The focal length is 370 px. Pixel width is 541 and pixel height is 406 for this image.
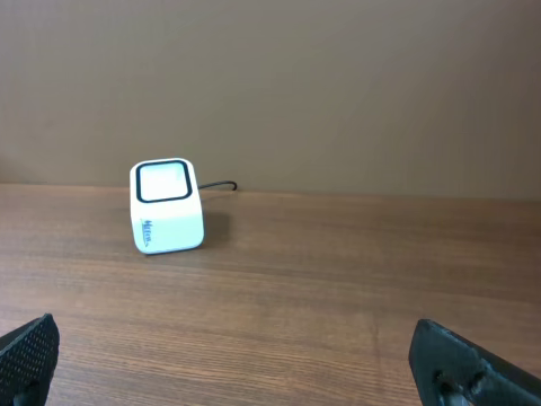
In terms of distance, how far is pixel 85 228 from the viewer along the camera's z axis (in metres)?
0.511

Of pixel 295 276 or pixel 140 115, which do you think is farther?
pixel 140 115

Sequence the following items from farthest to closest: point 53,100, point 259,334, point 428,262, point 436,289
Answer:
point 53,100
point 428,262
point 436,289
point 259,334

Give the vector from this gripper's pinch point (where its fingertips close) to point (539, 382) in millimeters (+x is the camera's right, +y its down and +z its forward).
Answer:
(56, -4, -27)

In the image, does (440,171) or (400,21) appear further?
(440,171)

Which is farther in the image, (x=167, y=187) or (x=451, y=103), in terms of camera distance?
(x=451, y=103)

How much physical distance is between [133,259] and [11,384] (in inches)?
15.32

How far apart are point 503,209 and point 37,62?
760 millimetres

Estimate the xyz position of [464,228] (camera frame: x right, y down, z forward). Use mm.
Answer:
(260, 34, 517)

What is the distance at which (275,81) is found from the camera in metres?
0.550

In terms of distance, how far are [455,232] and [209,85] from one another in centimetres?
40.8

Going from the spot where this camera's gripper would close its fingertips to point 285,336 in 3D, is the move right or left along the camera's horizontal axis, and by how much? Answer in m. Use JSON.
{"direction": "right", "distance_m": 0.023}

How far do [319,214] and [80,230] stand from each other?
35.2 centimetres

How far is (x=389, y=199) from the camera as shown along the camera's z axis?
0.602 m

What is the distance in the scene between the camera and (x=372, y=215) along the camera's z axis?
55.0cm

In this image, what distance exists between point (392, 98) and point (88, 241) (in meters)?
0.477

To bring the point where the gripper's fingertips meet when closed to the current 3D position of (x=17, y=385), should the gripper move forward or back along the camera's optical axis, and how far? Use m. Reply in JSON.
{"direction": "back", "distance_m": 0.021}

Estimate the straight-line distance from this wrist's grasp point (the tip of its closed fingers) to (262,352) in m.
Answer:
0.244

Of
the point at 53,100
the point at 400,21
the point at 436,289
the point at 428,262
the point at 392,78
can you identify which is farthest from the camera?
the point at 53,100

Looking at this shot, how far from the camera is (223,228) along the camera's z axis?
51.3cm

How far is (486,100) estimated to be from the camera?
0.540m

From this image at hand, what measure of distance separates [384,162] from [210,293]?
35.8cm

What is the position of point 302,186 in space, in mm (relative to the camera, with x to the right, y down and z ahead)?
(53, -27, 626)

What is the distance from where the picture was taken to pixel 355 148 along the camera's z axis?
1.927 feet

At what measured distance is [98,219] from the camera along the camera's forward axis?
0.536m

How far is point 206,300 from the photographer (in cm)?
37.7

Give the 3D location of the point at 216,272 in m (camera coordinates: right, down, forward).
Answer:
(-0.063, 0.081, 0.422)
